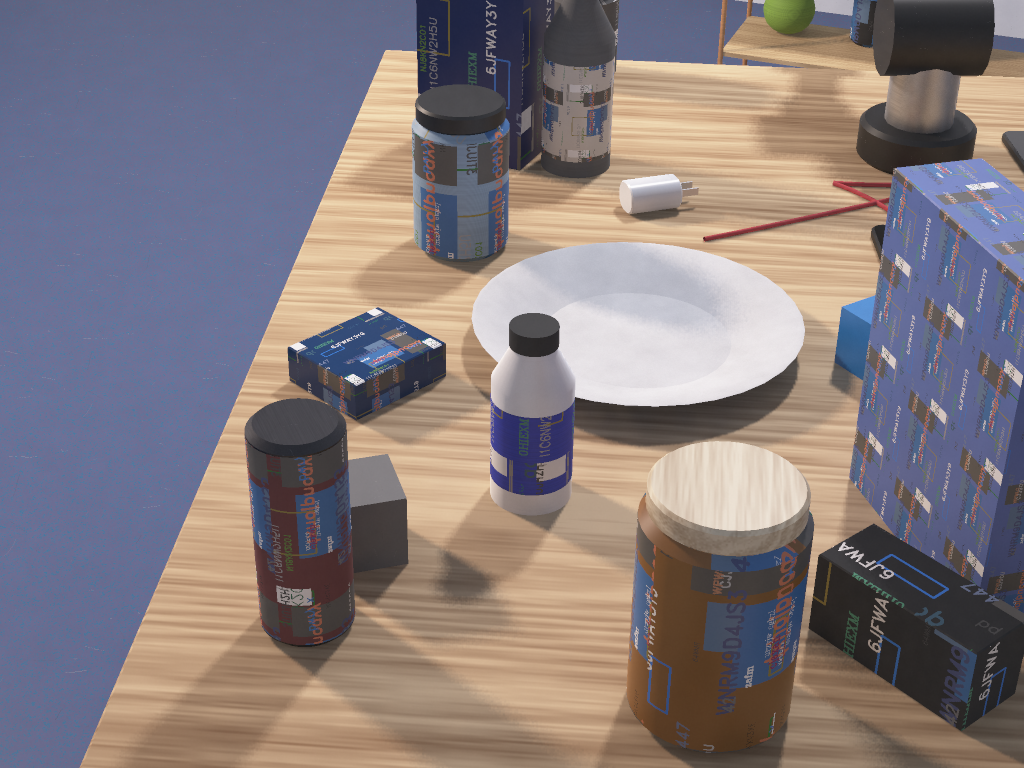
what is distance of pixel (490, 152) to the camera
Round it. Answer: I'd estimate 127 cm.
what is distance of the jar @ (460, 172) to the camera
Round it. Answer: I'd estimate 127 cm.
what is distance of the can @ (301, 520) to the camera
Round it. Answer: I'd estimate 87 cm.
